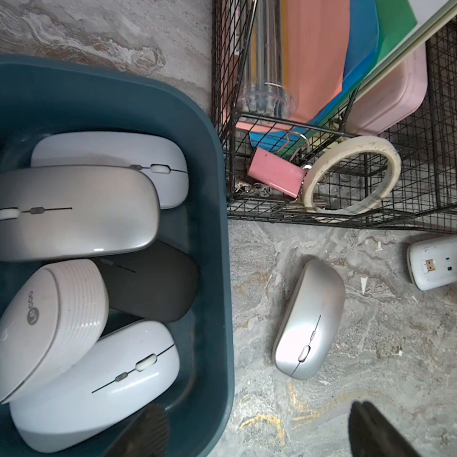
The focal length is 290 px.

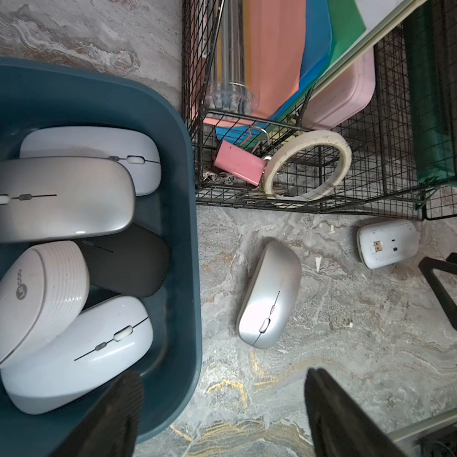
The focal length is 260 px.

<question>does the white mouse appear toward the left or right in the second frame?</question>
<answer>left</answer>
